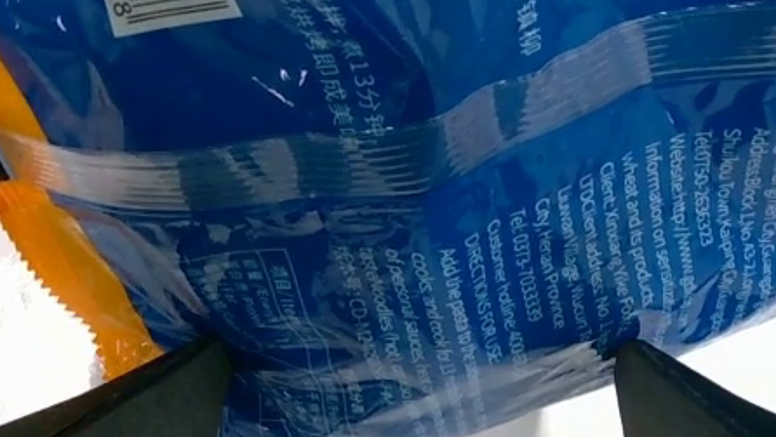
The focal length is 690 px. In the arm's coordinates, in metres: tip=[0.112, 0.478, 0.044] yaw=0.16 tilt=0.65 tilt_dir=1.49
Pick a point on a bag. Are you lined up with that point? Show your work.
Bag: at (427, 127)
Where the gripper would land if lowered straight down: (418, 354)
Error right in the image ≈ -0.003 m
Error up in the image ≈ 0.050 m
Image right, in the arm's axes = (cos(yaw), sin(yaw)) = (cos(0.16), sin(0.16)) = (0.987, 0.159)
Image up, in the arm's axes = (-sin(yaw), cos(yaw)) = (-0.159, 0.987)
Move = error right × image right + error up × image up = -0.003 × (0.987, 0.159) + 0.050 × (-0.159, 0.987) = (-0.011, 0.049) m
New position = tip + move = (0.112, 0.478) + (-0.011, 0.049) = (0.101, 0.527) m
Distance to move = √((-0.011)² + 0.049²) = 0.050 m
Lined up (within 0.02 m)? 0.050 ≥ 0.02, so no
